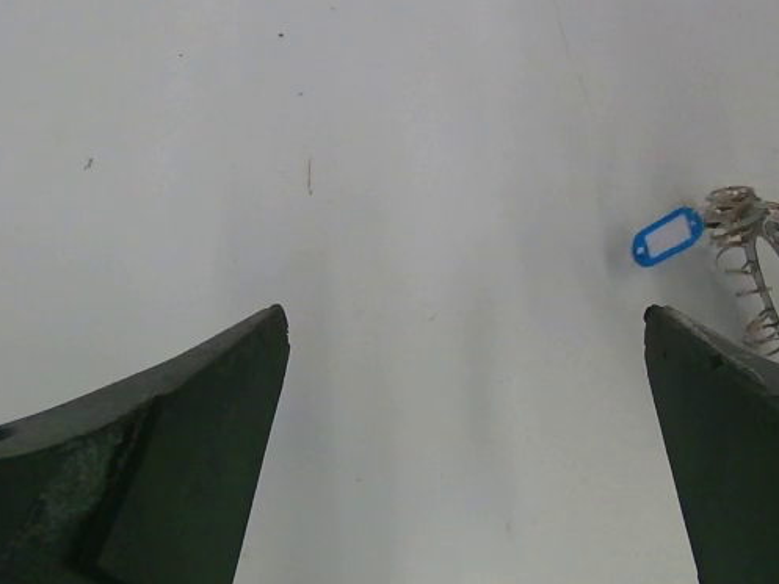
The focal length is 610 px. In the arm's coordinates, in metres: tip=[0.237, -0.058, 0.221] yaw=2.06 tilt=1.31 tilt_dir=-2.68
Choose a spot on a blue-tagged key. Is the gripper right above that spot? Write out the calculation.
Blue-tagged key: pixel (673, 232)
Spot straight below the gripper: (433, 440)
Error right in the image: about 0.155 m
Error up in the image: about 0.132 m
Image right, in the arm's axes = (cos(yaw), sin(yaw)) = (cos(2.06), sin(2.06)) = (-0.470, 0.883)
Image up, in the arm's axes = (-sin(yaw), cos(yaw)) = (-0.883, -0.470)
Move = error right * image right + error up * image up = 0.155 * (-0.470, 0.883) + 0.132 * (-0.883, -0.470) = (-0.189, 0.075) m
New position = tip + move = (0.237, -0.058) + (-0.189, 0.075) = (0.048, 0.017) m
Distance to move = sqrt((-0.189)^2 + 0.075^2) = 0.203 m
Lined up (within 0.02 m)? 0.203 >= 0.02, so no
